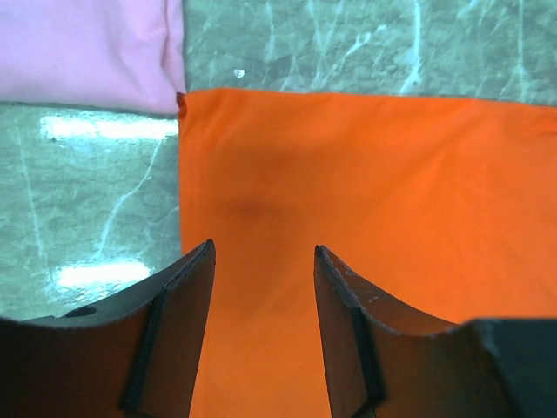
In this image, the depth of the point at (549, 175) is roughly 33 cm.
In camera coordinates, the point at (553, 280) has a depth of 36 cm.
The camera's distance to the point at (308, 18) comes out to 25 cm.
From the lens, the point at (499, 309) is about 34 cm away.
